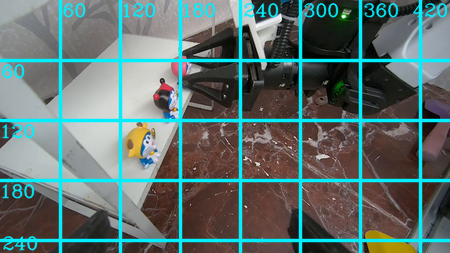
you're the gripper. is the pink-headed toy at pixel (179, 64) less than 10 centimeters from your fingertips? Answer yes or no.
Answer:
No
